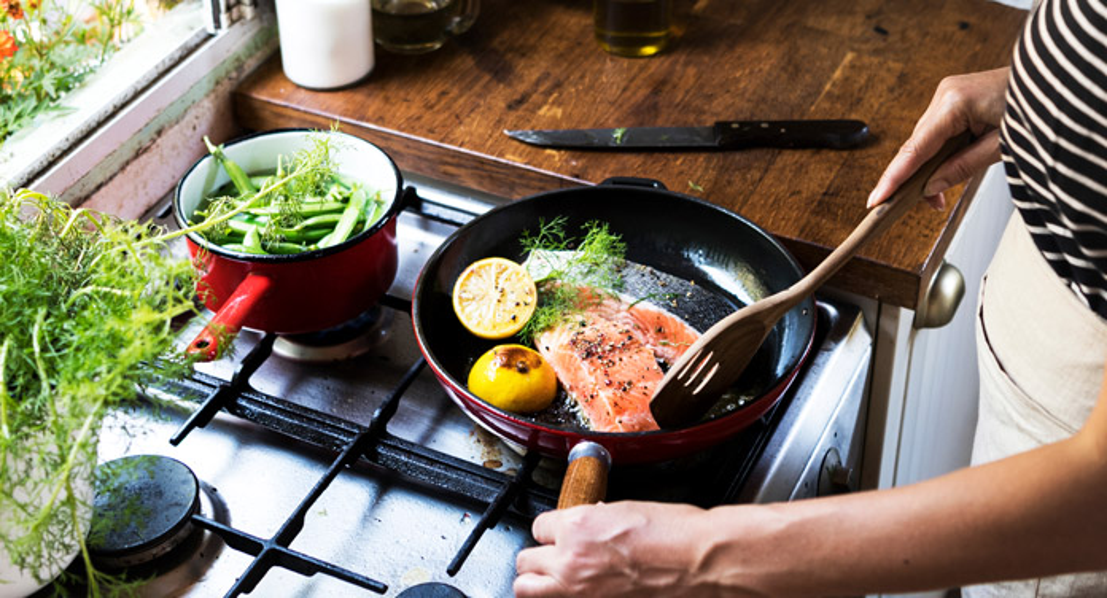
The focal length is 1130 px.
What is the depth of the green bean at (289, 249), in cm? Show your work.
Edges: (265, 247), (308, 249)
Actual span ≈ 3.8 cm
Span in pixels = √((308 − 265)² + (249 − 247)²) = 43 px
Depth = focal length × actual span / span in pixels = 1130 × 3.8 / 43 = 99.9 cm
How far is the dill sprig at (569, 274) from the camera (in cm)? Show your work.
Edges: (543, 221), (543, 331)
Actual span ≈ 10.3 cm
Span in pixels = 331 − 221 = 110 px
Depth = focal length × actual span / span in pixels = 1130 × 10.3 / 110 = 105.8 cm
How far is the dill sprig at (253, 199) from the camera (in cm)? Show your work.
Edges: (166, 240), (328, 148)
Actual span ≈ 16.7 cm
Span in pixels = √((328 − 166)² + (240 − 148)²) = 186 px
Depth = focal length × actual span / span in pixels = 1130 × 16.7 / 186 = 101.5 cm
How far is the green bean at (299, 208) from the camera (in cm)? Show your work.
Edges: (248, 212), (345, 204)
Actual span ≈ 9.0 cm
Span in pixels = √((345 − 248)² + (212 − 204)²) = 97 px
Depth = focal length × actual span / span in pixels = 1130 × 9.0 / 97 = 104.8 cm
